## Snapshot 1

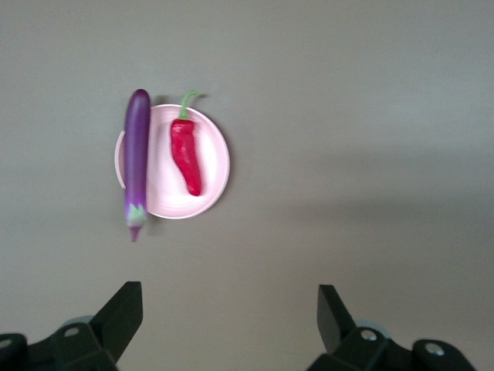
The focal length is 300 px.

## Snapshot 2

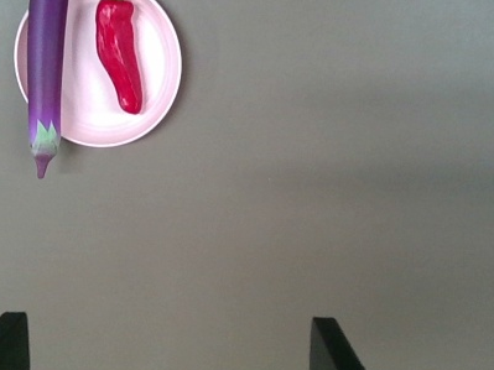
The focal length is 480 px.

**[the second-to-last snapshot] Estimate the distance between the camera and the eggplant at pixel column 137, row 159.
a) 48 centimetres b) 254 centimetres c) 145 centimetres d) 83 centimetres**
a

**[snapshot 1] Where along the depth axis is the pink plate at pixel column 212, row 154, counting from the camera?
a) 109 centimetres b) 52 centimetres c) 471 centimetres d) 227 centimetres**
b

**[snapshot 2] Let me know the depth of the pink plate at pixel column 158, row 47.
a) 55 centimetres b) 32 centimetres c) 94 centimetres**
a

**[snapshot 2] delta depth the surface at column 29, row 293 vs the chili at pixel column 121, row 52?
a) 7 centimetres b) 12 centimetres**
b

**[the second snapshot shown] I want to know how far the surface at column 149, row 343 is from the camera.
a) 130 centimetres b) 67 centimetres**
b

